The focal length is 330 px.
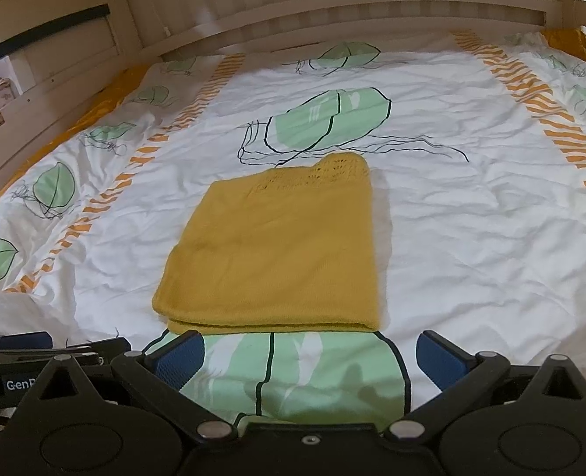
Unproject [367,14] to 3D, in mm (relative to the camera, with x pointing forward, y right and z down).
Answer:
(1063, 280, -900)

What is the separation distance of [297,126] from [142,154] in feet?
1.258

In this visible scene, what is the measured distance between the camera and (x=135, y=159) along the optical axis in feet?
2.296

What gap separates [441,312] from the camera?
222 millimetres

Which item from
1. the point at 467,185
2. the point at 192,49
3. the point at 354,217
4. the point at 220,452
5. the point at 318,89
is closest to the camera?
the point at 220,452

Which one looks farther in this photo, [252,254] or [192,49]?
[192,49]

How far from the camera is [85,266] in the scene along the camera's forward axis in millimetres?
415

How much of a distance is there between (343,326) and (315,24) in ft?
4.263

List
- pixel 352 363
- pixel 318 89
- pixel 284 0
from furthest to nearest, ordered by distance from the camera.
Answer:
pixel 284 0 → pixel 318 89 → pixel 352 363

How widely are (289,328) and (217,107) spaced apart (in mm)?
745

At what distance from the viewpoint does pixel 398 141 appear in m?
0.453

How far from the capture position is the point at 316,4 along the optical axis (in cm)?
104.8

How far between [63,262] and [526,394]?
542 millimetres

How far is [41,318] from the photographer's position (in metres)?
0.312

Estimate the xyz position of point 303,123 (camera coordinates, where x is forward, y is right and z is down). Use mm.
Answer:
(590, 17, -215)

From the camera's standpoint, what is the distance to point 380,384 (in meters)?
0.194

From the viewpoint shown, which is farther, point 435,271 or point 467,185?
point 467,185

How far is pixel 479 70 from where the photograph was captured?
0.639 meters

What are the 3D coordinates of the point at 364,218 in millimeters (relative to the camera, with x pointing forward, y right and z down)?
(296, 65, -18)

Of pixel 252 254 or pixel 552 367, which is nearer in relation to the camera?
pixel 552 367

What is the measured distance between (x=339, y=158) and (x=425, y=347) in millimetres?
297

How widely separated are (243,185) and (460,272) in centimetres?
27.5

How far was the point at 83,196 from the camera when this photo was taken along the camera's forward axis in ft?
2.139
